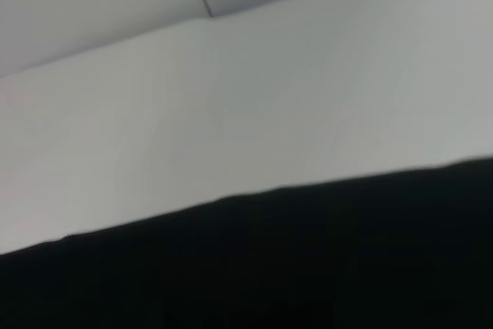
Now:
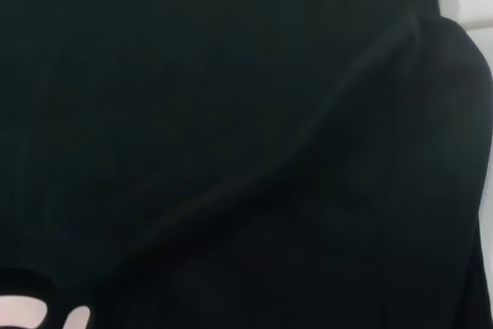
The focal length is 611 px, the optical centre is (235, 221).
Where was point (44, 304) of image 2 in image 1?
out of view
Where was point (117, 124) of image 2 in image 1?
out of view
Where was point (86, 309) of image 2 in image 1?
out of view
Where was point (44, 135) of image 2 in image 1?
out of view
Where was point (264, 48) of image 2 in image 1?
out of view
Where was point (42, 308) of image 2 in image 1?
out of view
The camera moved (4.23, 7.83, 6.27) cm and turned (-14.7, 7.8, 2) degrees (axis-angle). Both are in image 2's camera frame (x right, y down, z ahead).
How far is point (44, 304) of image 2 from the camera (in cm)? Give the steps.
Match in image 1: out of view, so can't triangulate
Depth by eye: about 27.6 cm
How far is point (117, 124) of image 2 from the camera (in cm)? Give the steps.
Match in image 1: out of view, so can't triangulate
Depth by eye: about 31.9 cm
